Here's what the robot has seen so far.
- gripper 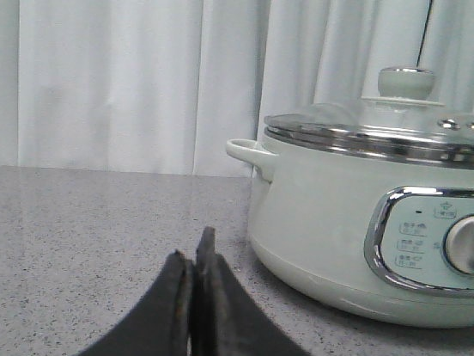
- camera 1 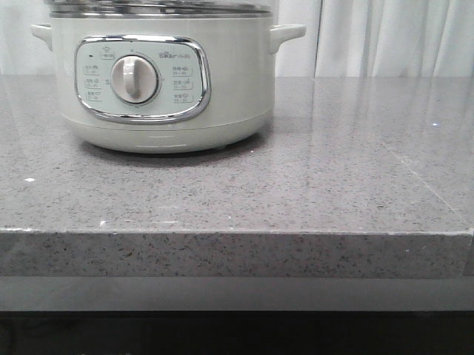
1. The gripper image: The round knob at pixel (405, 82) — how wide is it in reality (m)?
Around 0.026 m.
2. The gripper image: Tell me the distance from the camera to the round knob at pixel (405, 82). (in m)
Around 0.361 m.
